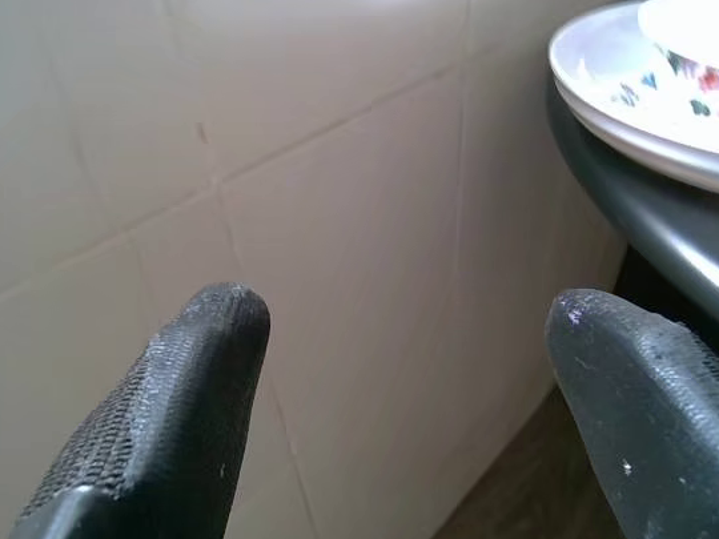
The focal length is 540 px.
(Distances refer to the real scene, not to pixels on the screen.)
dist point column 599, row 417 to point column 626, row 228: 184 mm
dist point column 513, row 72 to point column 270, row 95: 220 mm
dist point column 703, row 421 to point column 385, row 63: 268 mm
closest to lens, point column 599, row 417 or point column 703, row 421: point column 703, row 421
